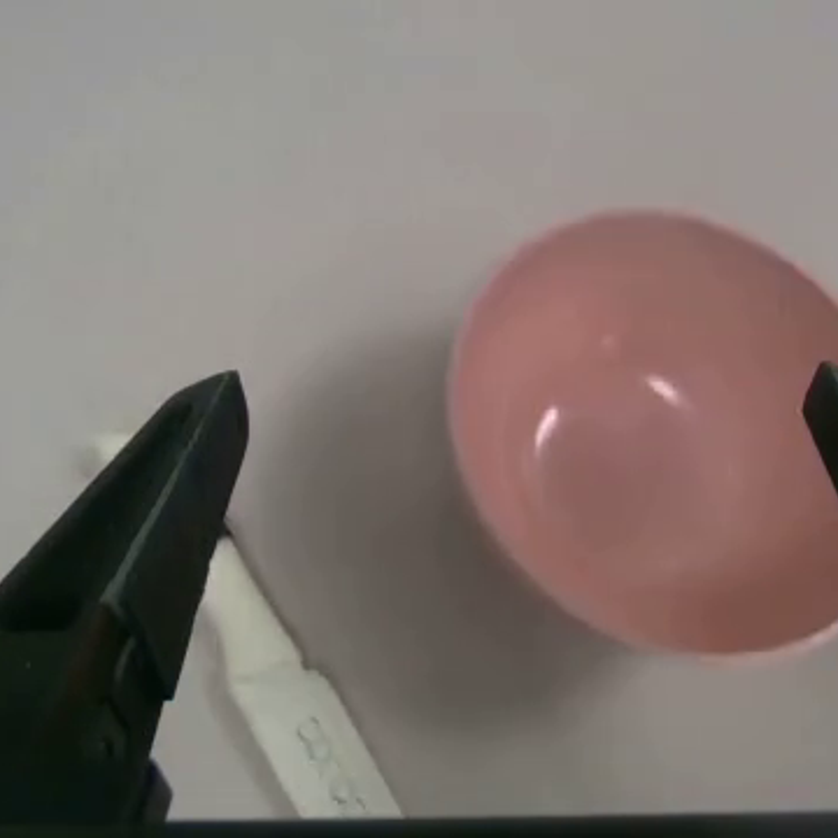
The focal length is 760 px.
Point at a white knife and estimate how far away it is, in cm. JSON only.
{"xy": [280, 713], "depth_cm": 23.0}
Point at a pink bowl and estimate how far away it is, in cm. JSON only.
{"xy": [666, 431], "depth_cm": 29.6}
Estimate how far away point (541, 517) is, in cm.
27.1
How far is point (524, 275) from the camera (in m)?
0.245
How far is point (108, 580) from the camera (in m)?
0.081
